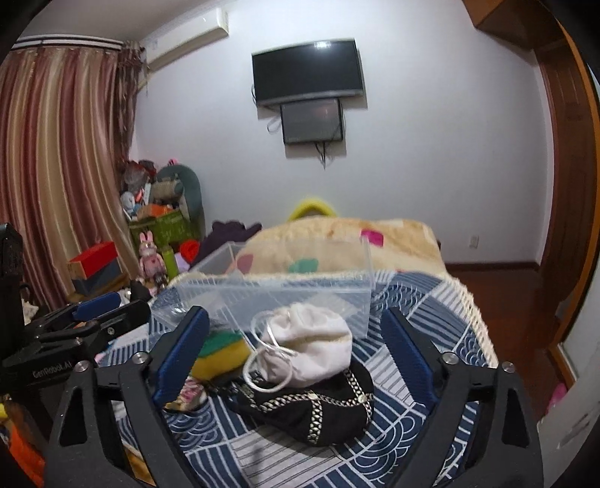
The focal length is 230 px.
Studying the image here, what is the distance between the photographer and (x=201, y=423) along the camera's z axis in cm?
16.3

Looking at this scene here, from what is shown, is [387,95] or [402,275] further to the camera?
[387,95]

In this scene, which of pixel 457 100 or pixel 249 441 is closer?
pixel 249 441

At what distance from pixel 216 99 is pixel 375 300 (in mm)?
1815

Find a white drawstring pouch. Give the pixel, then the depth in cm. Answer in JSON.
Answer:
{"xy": [311, 349], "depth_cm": 17.8}

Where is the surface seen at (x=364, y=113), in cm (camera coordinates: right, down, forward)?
(46.5, -88.7, 128.5)

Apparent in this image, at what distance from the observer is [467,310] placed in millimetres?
241

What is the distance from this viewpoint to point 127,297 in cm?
83.4

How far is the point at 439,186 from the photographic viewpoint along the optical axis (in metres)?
1.338

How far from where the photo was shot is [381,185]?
1449mm

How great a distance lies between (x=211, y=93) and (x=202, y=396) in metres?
1.927

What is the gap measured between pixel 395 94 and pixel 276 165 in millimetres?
985

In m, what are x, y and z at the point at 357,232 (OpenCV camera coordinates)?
(0.229, -0.057, 0.808)

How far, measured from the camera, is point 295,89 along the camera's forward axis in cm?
125.9

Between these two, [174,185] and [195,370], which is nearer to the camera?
[195,370]

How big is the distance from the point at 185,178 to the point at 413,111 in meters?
1.754

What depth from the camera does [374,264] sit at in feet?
2.109

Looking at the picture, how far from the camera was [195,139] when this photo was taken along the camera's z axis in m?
1.606
